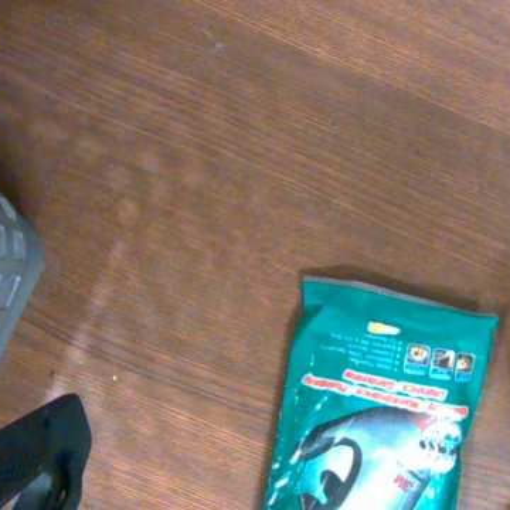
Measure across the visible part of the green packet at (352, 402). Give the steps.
Actual size ≈ 12.8 cm
Opposite edges: (285, 390), (469, 424)
Apparent size = √((469 − 285)² + (424 − 390)²) = 187 px
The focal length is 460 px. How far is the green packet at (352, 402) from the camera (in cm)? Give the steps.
Depth = focal length × actual size / apparent size = 460 × 12.8 / 187 = 31.5 cm
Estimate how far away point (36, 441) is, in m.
0.077
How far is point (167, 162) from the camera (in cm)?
34.1
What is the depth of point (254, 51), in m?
0.352
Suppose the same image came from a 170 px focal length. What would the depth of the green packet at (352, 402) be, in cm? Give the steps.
Depth = focal length × actual size / apparent size = 170 × 12.8 / 187 = 11.6 cm
